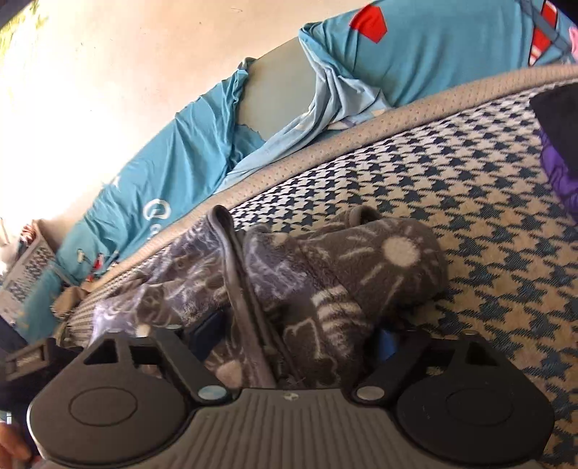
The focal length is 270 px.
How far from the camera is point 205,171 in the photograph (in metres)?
0.409

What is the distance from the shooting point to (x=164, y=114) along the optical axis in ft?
1.458

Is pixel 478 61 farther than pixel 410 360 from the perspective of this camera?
Yes

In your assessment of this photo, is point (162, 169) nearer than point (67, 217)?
Yes

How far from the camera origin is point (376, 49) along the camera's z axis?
10.36 inches

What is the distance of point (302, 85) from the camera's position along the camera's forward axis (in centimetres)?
31.2

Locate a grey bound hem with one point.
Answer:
[235, 274]

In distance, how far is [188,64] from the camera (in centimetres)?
37.8

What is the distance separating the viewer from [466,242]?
5.74 inches

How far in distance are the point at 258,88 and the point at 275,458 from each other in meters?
0.396

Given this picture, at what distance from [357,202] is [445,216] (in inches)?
3.25

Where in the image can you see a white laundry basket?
(25,267)

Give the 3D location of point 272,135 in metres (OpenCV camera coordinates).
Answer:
(-0.026, -0.164, 0.360)

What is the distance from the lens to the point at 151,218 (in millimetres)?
480

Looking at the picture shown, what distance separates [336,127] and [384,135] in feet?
0.215

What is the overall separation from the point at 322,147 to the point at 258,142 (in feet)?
0.339

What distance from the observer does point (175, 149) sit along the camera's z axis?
40.4 cm

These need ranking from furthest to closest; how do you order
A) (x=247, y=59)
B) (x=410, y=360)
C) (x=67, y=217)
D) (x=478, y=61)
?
(x=67, y=217)
(x=247, y=59)
(x=478, y=61)
(x=410, y=360)

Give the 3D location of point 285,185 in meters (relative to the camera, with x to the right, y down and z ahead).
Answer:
(-0.006, -0.083, 0.338)
